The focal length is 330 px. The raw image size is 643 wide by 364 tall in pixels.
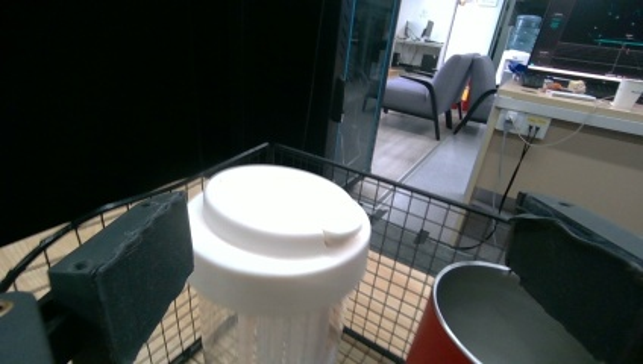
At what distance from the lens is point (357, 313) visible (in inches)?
12.85

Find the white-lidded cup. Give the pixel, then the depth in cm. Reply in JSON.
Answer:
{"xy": [279, 228], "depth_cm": 12.3}

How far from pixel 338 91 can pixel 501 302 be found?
122.2 centimetres

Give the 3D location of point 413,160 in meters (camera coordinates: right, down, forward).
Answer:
(0.694, -0.163, 2.478)

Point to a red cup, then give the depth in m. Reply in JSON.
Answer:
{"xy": [487, 322], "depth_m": 0.199}

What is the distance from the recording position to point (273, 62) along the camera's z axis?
1302mm

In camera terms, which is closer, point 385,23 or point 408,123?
point 385,23

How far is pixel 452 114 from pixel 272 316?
3770 millimetres

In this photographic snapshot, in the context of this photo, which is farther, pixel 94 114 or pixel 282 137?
pixel 282 137

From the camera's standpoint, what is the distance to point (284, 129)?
54.41 inches

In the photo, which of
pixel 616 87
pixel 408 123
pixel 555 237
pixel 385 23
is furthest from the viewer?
pixel 408 123

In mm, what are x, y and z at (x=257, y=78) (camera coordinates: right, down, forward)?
(-265, -430, 1368)

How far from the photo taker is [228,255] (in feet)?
0.392

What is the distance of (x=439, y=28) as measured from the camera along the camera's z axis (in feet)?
14.044

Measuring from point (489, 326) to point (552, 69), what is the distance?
5.355 feet

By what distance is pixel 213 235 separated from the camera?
12.9cm

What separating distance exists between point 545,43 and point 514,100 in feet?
1.522

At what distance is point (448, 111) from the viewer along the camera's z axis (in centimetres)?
333.8

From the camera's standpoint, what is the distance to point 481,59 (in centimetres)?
308.0
